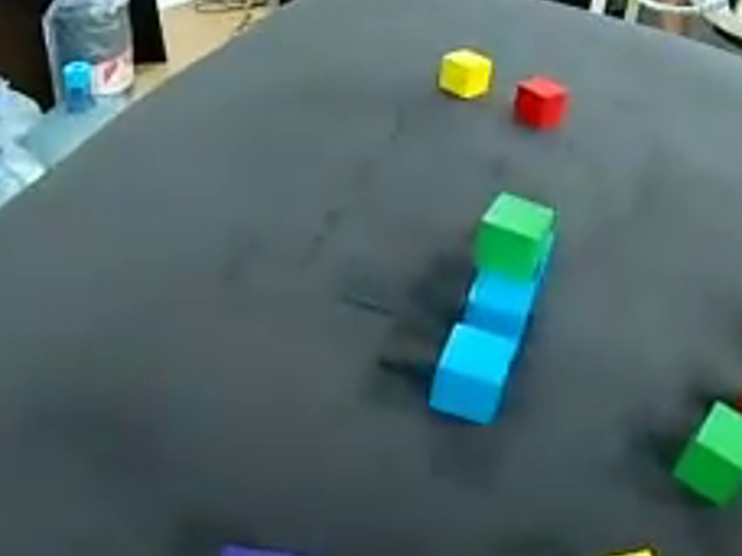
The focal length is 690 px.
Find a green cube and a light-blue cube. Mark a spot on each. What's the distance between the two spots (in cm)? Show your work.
Green cube: at (720, 453), depth ≈ 28.0 cm
Light-blue cube: at (476, 362), depth ≈ 30.4 cm
Gap across the image ≈ 11.6 cm
Depth gap = 30.4 - 28.0 = 2.4 cm
Straight-line distance = sqrt(gap across the image^2 + depth gap^2) = sqrt(11.6^2 + 2.4^2) = 11.8 cm
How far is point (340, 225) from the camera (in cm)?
41.6
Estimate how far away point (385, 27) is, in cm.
66.9
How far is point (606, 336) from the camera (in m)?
0.368
